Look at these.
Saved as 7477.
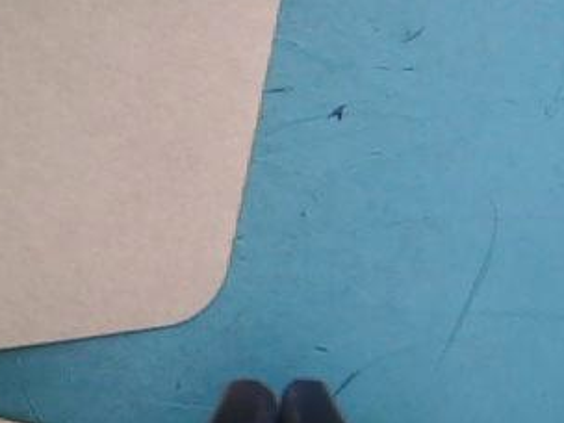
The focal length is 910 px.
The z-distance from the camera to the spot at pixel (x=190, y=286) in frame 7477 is 10.3 in.
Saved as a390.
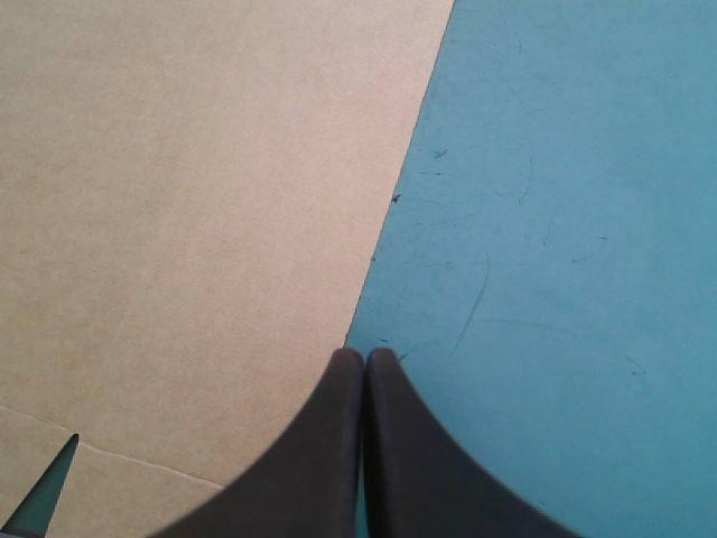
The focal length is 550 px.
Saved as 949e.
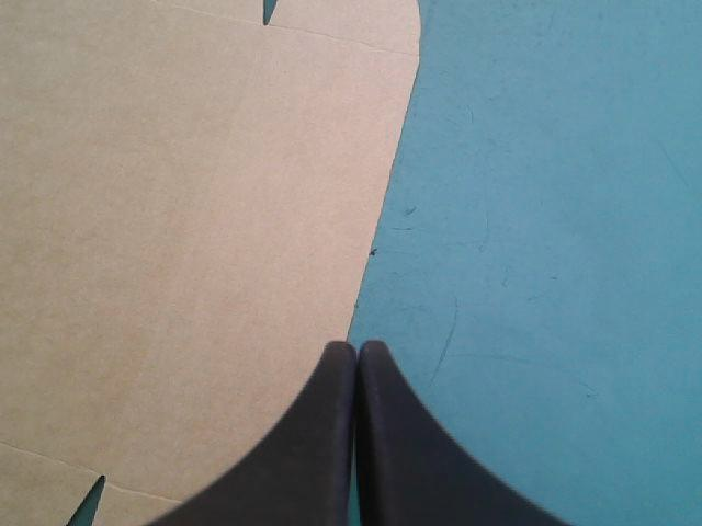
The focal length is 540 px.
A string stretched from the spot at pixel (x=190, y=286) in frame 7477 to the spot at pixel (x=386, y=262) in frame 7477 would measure 2.2 in.
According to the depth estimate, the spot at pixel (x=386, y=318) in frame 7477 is 10.3 in from the camera.
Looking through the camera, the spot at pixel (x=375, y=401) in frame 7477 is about 10.1 in away.
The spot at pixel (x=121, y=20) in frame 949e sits 13.8 in from the camera.
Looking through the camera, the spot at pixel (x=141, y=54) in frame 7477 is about 10.8 in away.
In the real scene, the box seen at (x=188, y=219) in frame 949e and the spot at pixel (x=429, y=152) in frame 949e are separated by 5.8 in, point to point.
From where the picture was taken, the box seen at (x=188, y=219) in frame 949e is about 12.4 in away.
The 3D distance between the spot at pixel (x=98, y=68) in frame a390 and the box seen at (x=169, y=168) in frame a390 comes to 2.6 in.
